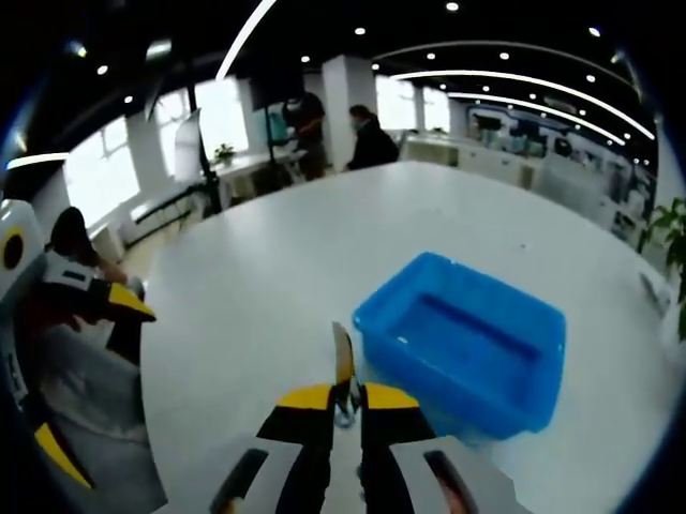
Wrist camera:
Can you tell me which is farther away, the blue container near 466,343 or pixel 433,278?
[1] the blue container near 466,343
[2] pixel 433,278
2
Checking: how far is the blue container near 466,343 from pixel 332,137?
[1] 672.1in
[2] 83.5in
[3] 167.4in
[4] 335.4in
3
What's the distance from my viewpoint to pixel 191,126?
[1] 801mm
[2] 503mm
2
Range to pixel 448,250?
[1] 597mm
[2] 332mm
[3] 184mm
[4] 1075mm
2
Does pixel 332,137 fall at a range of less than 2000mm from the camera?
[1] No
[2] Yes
1
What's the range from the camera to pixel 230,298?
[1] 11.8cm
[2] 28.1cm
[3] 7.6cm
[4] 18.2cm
2
